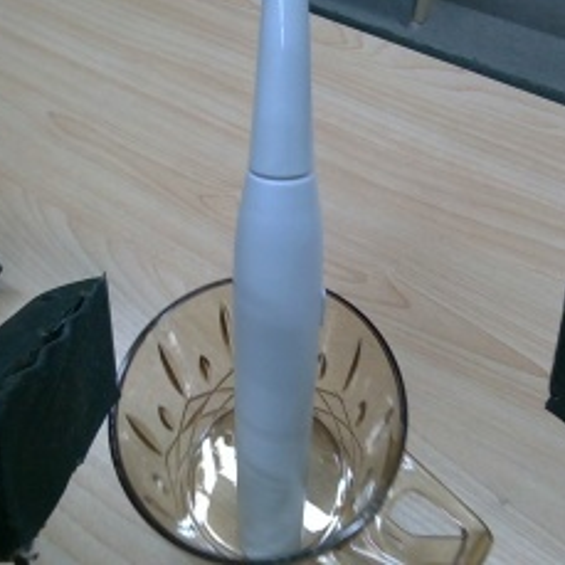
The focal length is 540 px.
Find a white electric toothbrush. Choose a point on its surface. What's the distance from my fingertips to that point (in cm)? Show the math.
Where the fingertips would meet: at (330, 299), depth ≈ 11.2 cm
White electric toothbrush: at (277, 344), depth ≈ 13.9 cm
Ahead = object depth - fingertip depth = 13.9 - 11.2 = 2.7 cm
Right of the fingertips ≈ -1.1 cm
Down from the fingertips ≈ 1.3 cm
Straight-line distance = √(ahead² + right² + down²) = √(2.7² + (-1.1)² + 1.3²) = 3.2 cm
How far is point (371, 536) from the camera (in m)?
0.21
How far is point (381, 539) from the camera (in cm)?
21.2
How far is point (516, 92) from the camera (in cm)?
35.3
